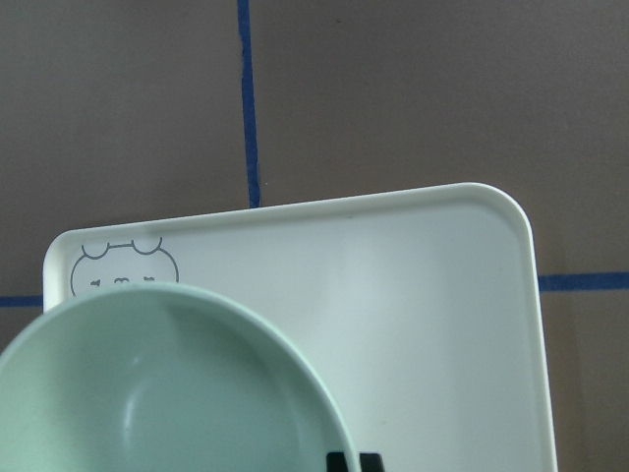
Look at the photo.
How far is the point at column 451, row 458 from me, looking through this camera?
273 millimeters
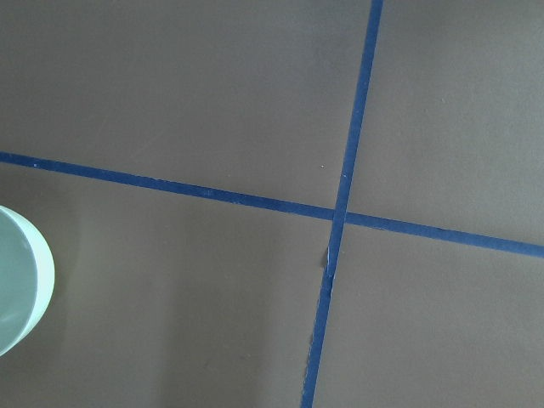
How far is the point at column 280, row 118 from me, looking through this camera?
355 millimeters
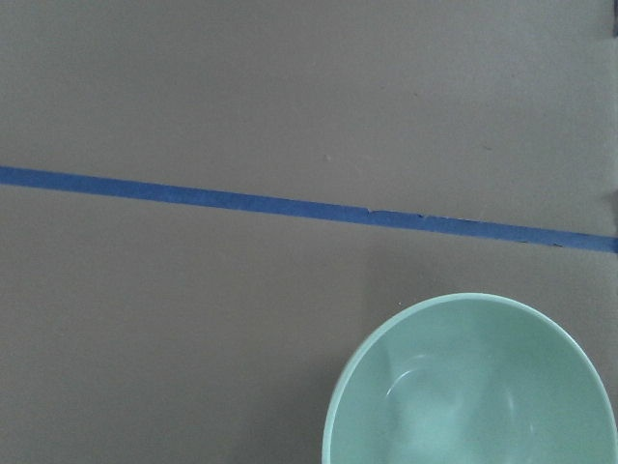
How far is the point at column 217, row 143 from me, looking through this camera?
259 millimeters
